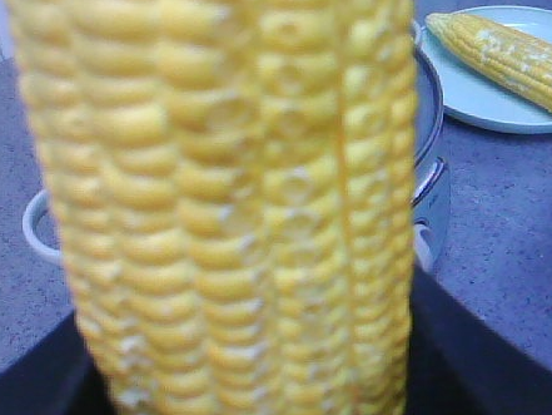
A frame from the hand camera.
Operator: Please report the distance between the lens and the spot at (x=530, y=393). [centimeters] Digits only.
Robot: 7.7
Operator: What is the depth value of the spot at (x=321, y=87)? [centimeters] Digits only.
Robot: 7.2
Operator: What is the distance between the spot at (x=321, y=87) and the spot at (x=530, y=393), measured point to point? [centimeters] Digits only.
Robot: 4.4
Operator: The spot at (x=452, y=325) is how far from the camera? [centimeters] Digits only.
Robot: 9.2
